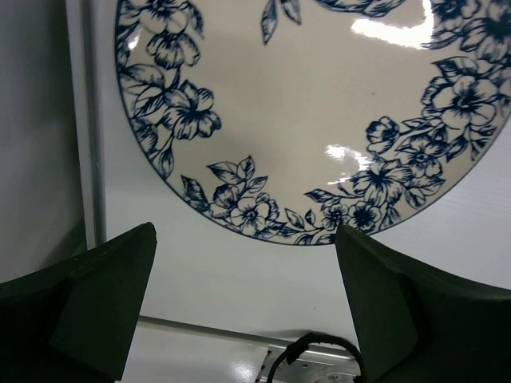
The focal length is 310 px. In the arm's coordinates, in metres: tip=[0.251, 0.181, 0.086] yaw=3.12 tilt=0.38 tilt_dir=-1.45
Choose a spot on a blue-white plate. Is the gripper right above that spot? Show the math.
Blue-white plate: pixel (320, 104)
Going straight down, the gripper lands at: (254, 168)
Gap right in the image: about 0.041 m
Gap up in the image: about 0.044 m
Image right, in the arm's axes = (cos(yaw), sin(yaw)) = (cos(3.12), sin(3.12)) = (-1.000, 0.022)
Image up, in the arm's axes = (-sin(yaw), cos(yaw)) = (-0.022, -1.000)
Move = gap right * image right + gap up * image up = 0.041 * (-1.000, 0.022) + 0.044 * (-0.022, -1.000) = (-0.042, -0.043) m
Target = tip + move = (0.251, 0.181) + (-0.042, -0.043) = (0.209, 0.138) m
Distance to move = sqrt((-0.042)^2 + (-0.043)^2) = 0.060 m
Lined up (within 0.02 m)? 0.060 >= 0.02, so no
